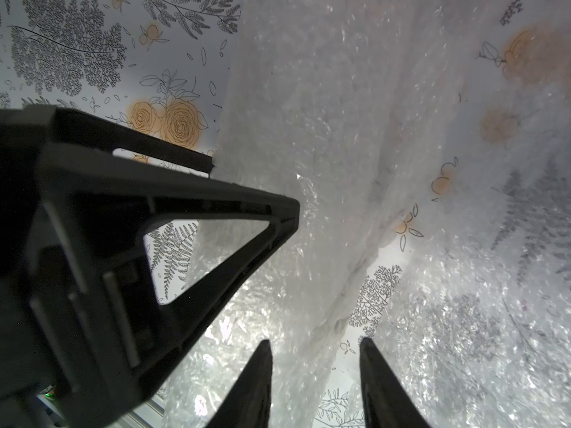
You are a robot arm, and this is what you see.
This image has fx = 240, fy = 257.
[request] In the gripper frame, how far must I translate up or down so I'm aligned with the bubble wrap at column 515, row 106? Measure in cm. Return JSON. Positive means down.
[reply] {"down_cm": -7.9}
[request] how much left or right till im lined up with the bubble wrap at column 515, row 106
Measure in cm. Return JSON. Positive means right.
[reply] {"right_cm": 12.1}
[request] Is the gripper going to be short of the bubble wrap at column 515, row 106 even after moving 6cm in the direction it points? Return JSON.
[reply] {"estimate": true}
